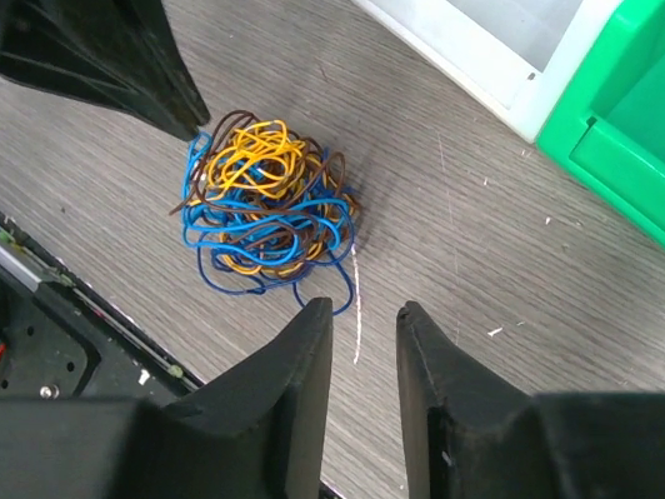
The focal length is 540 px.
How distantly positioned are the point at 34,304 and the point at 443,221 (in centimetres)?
26.3

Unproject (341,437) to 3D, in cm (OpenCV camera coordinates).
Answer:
(0.5, 9.6, 27.9)

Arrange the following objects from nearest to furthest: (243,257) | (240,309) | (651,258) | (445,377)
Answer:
(445,377) < (651,258) < (243,257) < (240,309)

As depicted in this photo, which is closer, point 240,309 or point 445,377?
point 445,377

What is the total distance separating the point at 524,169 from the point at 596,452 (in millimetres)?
238

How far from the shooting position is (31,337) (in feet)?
1.16

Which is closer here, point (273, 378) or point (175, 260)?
point (273, 378)

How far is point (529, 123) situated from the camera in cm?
21.7

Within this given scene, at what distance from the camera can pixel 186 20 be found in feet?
1.10

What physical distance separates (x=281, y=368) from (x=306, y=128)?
22.1 cm

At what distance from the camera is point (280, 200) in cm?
24.8

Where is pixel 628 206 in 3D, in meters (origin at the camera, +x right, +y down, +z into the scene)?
(0.116, -0.017, 0.203)

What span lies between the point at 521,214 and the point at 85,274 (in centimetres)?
26.8

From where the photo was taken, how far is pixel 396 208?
10.82 inches

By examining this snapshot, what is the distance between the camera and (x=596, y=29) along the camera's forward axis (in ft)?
0.57

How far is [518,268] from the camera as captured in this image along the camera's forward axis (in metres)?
0.25

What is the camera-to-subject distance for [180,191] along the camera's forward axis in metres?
0.33

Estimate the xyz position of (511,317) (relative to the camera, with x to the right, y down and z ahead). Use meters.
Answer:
(0.085, 0.032, 0.249)

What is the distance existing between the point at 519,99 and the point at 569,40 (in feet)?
0.11

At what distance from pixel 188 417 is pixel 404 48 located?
0.25 metres

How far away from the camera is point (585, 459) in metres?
0.03

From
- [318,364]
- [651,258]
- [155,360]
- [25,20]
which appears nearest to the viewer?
[318,364]

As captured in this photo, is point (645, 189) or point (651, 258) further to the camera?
point (651, 258)
